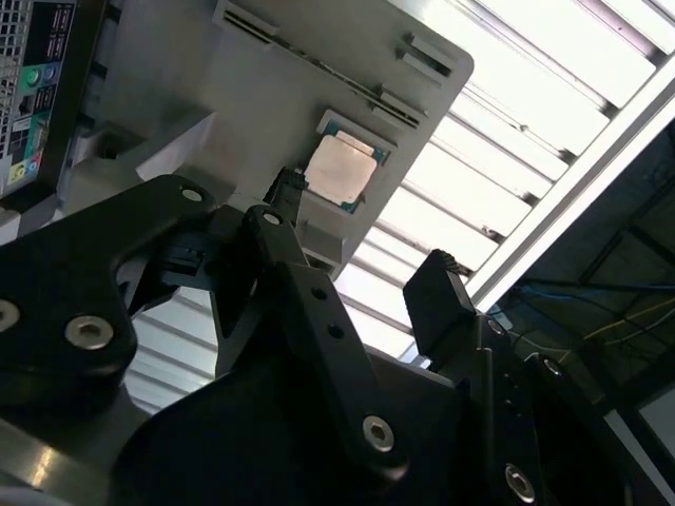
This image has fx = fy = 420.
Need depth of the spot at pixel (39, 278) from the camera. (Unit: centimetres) 6.6 cm.
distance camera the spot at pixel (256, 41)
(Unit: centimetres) 24.9 cm.
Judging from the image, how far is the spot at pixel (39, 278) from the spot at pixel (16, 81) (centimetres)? 24.0 cm.
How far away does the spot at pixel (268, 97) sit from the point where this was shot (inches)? 11.3 in.
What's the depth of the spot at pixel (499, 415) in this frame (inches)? 3.2 in.
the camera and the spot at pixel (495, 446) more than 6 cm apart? Yes.
